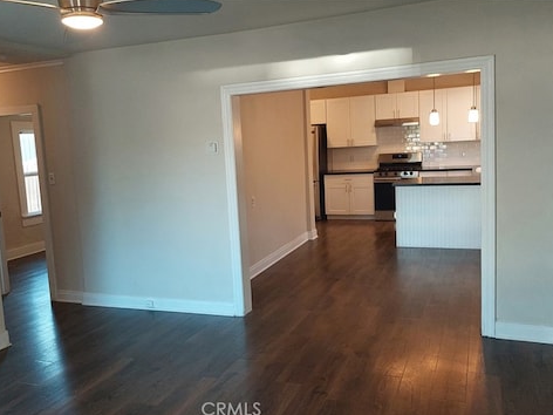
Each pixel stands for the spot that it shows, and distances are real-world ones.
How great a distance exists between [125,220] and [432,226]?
4.09 m

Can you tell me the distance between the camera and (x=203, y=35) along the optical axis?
4.25 metres

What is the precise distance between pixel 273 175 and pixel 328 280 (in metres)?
1.66

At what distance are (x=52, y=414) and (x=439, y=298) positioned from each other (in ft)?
11.1

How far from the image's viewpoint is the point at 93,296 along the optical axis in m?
5.05

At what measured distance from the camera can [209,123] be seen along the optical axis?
4.36 metres

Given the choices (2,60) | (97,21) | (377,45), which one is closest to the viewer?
(97,21)

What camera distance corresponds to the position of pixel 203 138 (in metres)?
4.39

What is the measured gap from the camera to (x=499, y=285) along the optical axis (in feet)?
12.2

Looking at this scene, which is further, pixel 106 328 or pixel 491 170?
pixel 106 328

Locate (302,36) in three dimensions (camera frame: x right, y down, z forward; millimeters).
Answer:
(202, -1319, 3987)

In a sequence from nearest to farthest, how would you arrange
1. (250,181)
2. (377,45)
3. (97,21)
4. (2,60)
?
(97,21)
(377,45)
(2,60)
(250,181)

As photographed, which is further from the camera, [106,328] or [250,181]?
[250,181]

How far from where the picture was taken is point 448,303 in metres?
4.63

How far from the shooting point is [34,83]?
16.1ft

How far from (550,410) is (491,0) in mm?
2536

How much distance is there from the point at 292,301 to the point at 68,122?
2738 millimetres

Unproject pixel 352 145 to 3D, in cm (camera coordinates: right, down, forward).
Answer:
(140, -114, 963)

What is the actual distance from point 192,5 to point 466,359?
9.07ft

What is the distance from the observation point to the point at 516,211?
3.59 metres

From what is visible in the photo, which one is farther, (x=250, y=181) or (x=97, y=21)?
(x=250, y=181)

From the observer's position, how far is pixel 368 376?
324 cm

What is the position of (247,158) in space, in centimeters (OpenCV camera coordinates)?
(-32, -55, 576)
